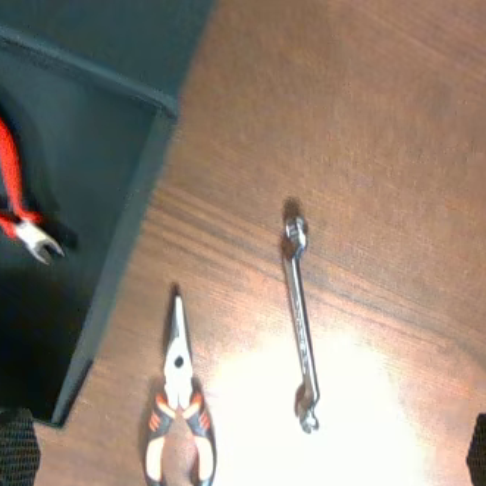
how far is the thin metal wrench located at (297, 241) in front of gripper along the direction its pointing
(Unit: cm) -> approximately 23.0 centimetres
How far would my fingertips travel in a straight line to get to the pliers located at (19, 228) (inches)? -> approximately 9.8 inches
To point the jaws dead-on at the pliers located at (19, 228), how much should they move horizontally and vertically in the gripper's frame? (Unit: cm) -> left 14.5 centimetres, then down 3.1 centimetres
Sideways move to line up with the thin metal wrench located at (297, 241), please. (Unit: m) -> right 0.029 metres
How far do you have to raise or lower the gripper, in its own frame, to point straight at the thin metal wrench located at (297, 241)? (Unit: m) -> down 0.051 metres
